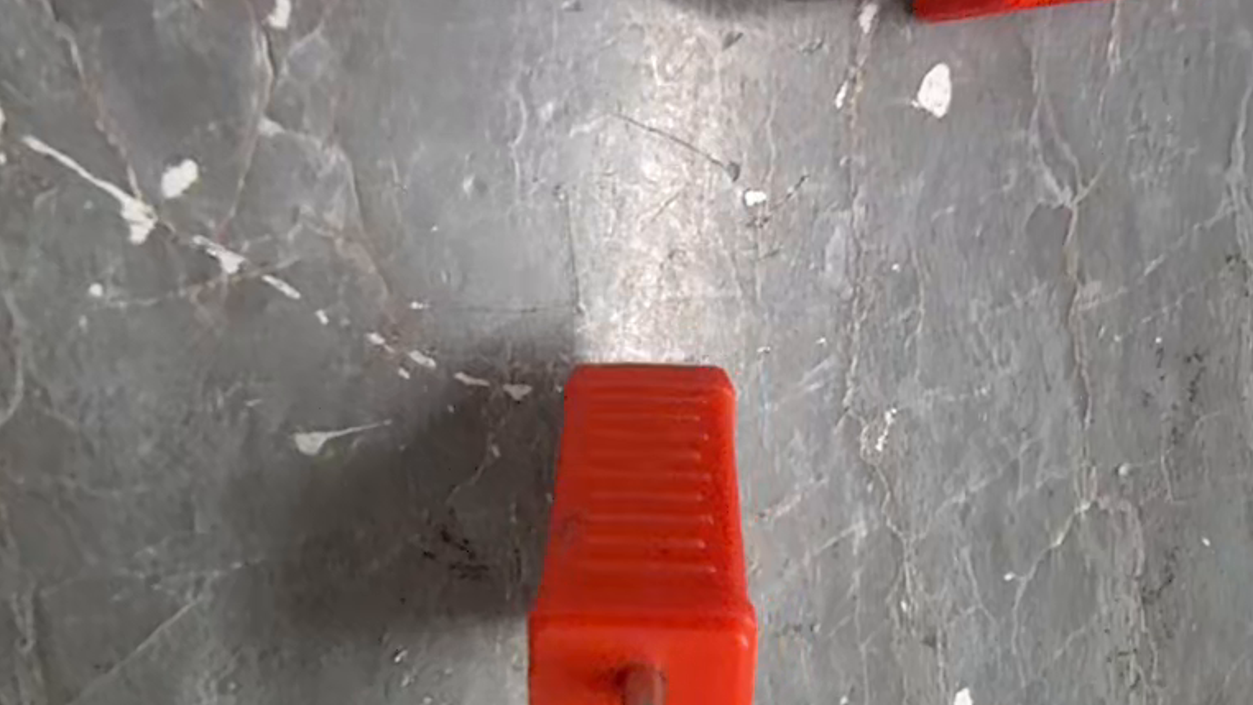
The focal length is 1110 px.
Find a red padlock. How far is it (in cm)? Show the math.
Position in the image: (645, 605)
Opposite edges: (528, 643), (757, 643)
Size in the image = 757 − 528 = 229 px
Actual size ≈ 2.0 cm
Depth = focal length × actual size ÷ size in the image = 1110 × 2.0 ÷ 229 = 9.7 cm
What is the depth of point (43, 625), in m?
0.123
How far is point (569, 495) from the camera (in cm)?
11.4
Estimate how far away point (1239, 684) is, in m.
0.233
